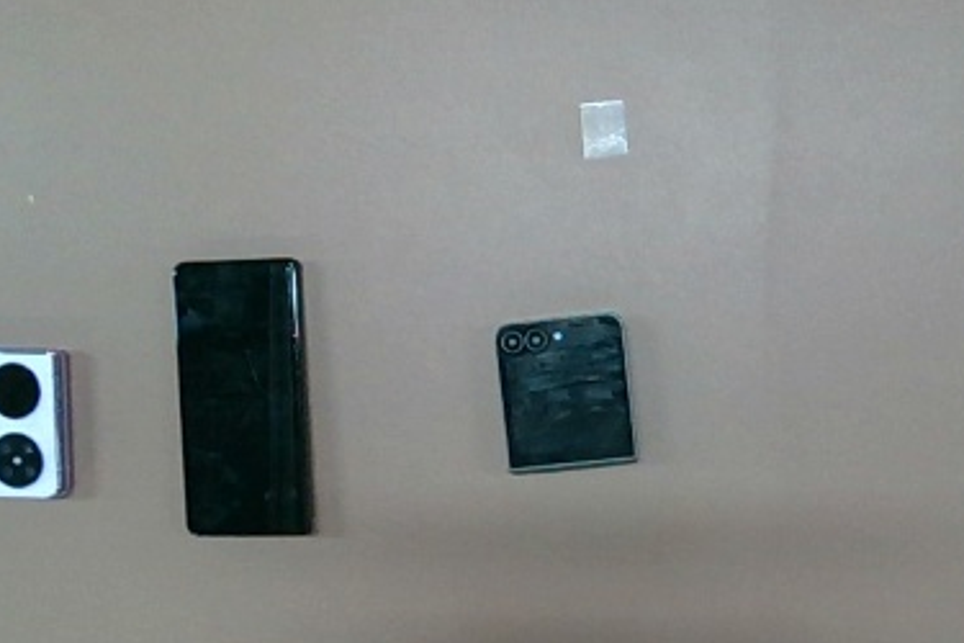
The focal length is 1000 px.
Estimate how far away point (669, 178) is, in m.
0.543
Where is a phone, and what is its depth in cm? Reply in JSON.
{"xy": [240, 322], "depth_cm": 55.5}
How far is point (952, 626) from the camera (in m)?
0.563
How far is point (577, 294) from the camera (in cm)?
55.3
